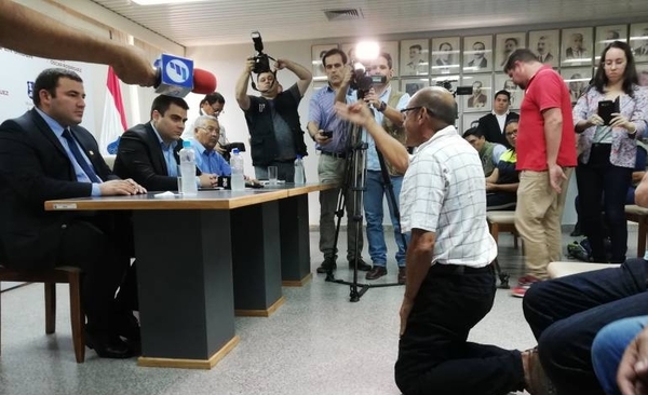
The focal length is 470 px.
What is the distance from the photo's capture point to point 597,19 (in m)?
4.81

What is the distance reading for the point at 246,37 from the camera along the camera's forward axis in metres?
5.19

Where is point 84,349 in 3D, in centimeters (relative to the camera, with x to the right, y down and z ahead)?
(-99, 63, 193)

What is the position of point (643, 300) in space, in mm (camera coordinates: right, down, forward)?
(725, 234, 1062)

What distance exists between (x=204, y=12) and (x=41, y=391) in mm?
3578

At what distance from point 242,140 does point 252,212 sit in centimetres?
334

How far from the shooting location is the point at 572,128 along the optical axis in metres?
2.60

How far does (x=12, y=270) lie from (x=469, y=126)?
4.47 m

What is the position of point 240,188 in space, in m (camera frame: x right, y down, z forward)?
(-0.43, -0.05, 2.43)

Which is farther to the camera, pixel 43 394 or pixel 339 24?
pixel 339 24

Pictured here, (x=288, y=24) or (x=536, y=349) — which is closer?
(x=536, y=349)

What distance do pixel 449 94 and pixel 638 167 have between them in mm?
2702

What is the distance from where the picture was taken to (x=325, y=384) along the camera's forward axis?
163cm

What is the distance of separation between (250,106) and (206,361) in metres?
2.03

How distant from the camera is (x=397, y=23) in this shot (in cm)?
479

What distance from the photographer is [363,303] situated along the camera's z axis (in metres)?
2.58

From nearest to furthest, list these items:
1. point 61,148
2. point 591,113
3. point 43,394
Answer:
1. point 43,394
2. point 61,148
3. point 591,113

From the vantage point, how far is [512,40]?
4992 millimetres

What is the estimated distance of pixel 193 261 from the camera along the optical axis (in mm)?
1768

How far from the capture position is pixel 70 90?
2092 mm

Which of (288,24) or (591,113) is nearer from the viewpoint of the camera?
(591,113)

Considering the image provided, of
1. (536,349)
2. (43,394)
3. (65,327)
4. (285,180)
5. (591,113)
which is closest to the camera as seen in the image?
(536,349)

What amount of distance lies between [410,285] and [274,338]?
0.94 meters
